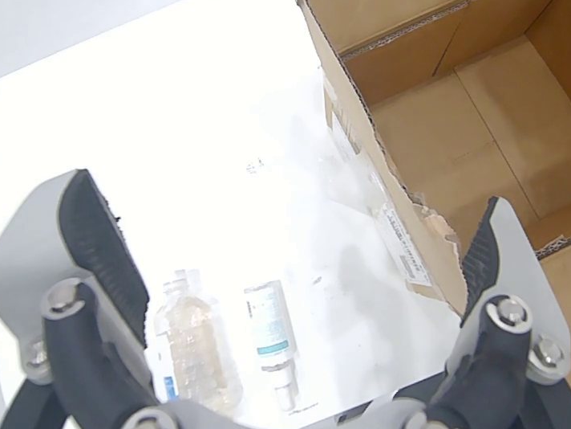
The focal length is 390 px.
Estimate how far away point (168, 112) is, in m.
0.532
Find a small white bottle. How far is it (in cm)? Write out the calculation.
Location: (265, 300)
Opposite edges: (262, 284), (289, 411)
Apparent span = √((289 - 262)² + (411 - 284)²) = 130 px
Real span ≈ 14.4 cm
Depth = focal length · real span / apparent span = 390 · 14.4 / 130 = 43.2 cm
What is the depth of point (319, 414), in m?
0.442
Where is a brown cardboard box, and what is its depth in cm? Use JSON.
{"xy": [493, 50], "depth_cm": 50.0}
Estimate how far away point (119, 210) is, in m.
0.509
